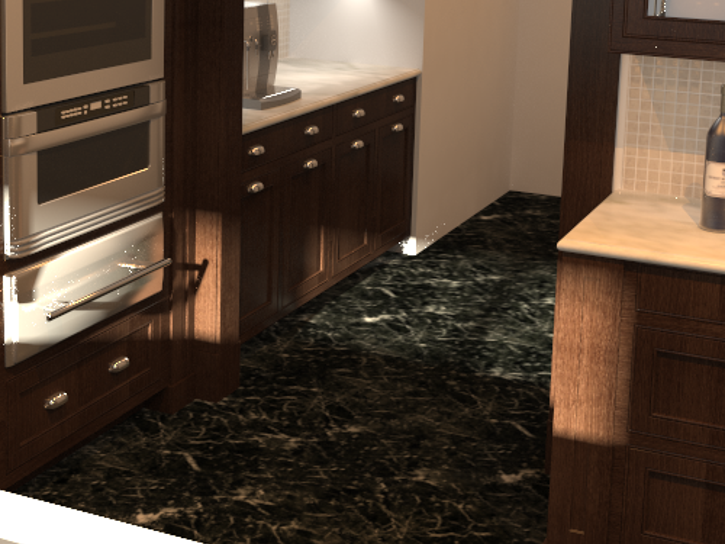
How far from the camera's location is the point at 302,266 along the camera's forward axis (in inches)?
203

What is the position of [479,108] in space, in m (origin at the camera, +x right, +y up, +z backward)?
(0.63, 0.88, -6.85)

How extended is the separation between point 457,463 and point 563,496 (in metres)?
0.75

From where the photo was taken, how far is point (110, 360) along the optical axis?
13.2ft

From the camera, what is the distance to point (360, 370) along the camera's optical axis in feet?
15.7

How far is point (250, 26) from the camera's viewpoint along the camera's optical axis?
4.82 metres

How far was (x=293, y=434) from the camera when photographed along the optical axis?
425 cm

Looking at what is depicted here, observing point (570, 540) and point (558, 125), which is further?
point (558, 125)

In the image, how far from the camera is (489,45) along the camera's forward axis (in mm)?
6870

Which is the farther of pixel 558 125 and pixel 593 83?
pixel 558 125

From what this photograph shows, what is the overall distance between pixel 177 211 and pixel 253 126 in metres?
0.49

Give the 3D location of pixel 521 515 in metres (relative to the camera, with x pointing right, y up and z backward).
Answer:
(0.45, -0.68, -3.78)

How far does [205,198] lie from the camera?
4.28 meters

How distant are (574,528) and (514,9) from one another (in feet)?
14.4

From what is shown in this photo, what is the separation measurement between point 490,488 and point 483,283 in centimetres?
200

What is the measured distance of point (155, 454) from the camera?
4077 millimetres

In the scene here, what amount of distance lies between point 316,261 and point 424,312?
52cm

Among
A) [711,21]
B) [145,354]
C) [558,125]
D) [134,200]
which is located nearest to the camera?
[711,21]

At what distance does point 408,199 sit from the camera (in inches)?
241

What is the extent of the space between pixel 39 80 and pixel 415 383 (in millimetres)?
1885

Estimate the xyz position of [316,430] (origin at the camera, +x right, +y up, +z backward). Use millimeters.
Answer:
(-148, -505, -4284)

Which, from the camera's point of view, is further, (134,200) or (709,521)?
(134,200)

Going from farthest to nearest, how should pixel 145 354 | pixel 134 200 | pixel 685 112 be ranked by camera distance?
pixel 145 354 > pixel 134 200 > pixel 685 112
